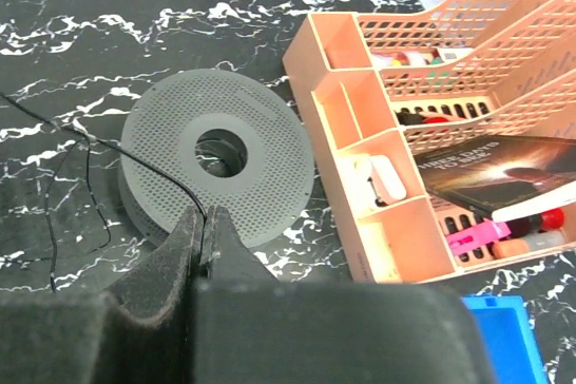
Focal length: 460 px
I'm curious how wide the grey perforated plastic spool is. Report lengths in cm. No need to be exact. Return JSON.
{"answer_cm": 20}
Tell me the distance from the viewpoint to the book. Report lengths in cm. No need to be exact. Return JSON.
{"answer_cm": 44}
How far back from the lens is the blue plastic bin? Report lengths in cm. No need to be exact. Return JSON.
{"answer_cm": 43}
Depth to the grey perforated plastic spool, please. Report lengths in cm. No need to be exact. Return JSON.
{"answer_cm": 48}
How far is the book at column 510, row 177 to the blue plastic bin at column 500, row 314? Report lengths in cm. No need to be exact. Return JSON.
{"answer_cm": 13}
